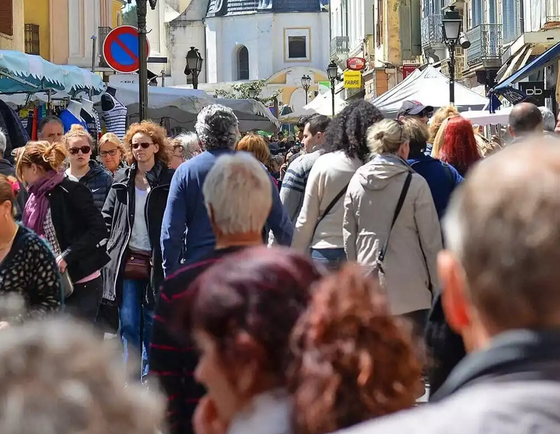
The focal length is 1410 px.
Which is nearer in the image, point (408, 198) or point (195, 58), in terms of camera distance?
point (408, 198)

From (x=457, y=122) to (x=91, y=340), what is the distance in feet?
23.7

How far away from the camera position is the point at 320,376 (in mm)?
2384

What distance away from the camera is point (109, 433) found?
55.8 inches

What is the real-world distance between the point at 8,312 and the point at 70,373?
4.65 meters

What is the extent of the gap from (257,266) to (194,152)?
29.5 ft

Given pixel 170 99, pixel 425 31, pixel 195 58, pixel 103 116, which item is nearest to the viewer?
pixel 103 116

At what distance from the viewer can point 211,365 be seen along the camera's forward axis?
2694 mm

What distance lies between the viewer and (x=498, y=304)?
1.93m

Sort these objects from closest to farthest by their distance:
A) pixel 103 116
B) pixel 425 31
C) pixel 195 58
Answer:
1. pixel 103 116
2. pixel 195 58
3. pixel 425 31

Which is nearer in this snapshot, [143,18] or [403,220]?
[403,220]

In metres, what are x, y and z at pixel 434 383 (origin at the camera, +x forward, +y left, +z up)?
(5.65, -0.62, -0.67)

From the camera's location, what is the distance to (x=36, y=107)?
1578cm

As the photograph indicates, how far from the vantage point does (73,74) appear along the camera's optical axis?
14846mm

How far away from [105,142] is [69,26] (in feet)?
69.1

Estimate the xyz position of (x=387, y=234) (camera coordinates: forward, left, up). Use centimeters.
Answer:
(765, -58, -9)

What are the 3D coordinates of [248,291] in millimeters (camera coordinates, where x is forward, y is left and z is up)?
(2696, 60, -142)

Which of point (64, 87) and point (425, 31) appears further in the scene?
point (425, 31)

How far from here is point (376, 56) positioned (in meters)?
62.9

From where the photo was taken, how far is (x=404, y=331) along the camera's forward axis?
2527 millimetres

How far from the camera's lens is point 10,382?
56.0 inches

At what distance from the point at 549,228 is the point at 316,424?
0.64 metres

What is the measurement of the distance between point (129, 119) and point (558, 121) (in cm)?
1988
